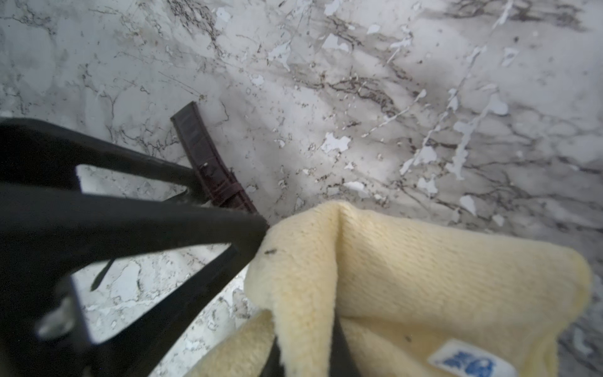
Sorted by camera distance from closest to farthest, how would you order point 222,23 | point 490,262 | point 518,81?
point 490,262, point 518,81, point 222,23

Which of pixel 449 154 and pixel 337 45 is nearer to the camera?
pixel 449 154

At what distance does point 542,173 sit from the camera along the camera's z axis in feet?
0.310

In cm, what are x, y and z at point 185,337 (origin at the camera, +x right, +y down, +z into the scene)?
(-7.1, 8.5, 12.9)

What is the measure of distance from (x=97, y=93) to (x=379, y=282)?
24.4 cm

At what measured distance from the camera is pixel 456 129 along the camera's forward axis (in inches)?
4.15

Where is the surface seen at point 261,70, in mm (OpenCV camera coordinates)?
(-26, -71, 138)

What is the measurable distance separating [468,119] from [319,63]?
0.085 m

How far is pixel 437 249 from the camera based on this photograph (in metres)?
0.080

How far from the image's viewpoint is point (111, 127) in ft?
0.544

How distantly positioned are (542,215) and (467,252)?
0.155ft

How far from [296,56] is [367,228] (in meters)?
0.109

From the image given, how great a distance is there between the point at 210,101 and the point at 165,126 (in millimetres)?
39

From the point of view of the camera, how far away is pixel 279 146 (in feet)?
0.421

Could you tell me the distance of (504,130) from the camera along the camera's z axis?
10.0 centimetres

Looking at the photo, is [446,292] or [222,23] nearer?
[446,292]

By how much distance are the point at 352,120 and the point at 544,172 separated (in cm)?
8.9

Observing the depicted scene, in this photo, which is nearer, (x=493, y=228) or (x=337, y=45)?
(x=493, y=228)

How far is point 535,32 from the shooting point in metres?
0.102

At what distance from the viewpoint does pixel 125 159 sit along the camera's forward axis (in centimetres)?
9.2

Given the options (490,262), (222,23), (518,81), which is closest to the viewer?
(490,262)

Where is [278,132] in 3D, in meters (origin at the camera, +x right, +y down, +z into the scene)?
(-0.014, -0.031, 0.130)

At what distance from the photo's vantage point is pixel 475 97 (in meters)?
0.105
